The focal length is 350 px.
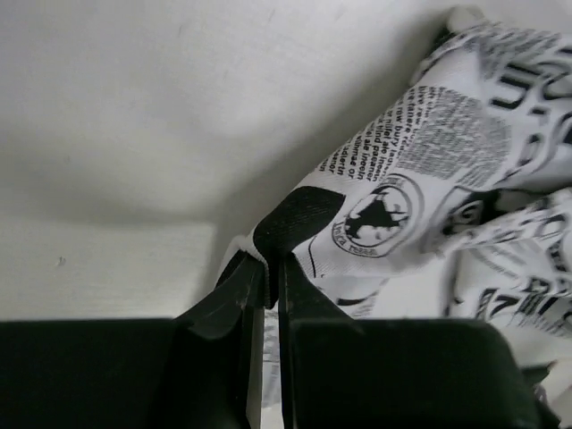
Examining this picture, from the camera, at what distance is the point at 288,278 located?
107mm

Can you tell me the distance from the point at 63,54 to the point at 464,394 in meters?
0.12

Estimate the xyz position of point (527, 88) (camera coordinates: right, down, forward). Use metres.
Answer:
(0.116, -0.063, 0.167)

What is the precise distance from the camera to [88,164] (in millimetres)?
120

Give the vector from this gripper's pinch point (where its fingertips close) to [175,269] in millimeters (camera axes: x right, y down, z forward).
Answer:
(-45, 6, 9)

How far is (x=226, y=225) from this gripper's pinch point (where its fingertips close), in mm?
26

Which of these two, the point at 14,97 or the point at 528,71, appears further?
the point at 528,71

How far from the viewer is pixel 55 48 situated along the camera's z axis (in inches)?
3.88

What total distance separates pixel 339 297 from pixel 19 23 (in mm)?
180

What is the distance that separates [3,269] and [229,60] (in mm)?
112

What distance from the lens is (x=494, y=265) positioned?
252mm

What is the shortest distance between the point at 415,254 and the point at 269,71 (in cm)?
13.8

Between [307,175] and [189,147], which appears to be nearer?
[189,147]

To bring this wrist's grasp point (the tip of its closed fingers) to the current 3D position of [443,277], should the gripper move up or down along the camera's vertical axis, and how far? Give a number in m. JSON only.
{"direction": "down", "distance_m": 0.026}

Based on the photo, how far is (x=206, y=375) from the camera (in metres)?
0.05

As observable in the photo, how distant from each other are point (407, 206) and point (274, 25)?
0.11 meters

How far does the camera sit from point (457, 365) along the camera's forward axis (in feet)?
0.10

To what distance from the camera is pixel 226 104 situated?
126mm

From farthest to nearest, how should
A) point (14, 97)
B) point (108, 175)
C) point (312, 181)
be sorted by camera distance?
point (312, 181) > point (108, 175) > point (14, 97)

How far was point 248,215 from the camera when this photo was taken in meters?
0.16

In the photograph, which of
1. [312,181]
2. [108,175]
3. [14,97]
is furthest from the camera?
[312,181]

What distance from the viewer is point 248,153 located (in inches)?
5.50

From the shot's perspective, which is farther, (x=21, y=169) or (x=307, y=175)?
(x=307, y=175)

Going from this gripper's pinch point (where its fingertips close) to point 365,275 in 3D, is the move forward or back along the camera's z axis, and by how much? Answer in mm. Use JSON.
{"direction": "forward", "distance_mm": 49}

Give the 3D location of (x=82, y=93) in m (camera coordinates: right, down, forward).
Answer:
(-0.064, -0.039, 0.107)

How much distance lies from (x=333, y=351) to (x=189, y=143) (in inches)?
4.42

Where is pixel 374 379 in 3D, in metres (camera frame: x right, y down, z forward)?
(0.008, 0.014, 0.030)
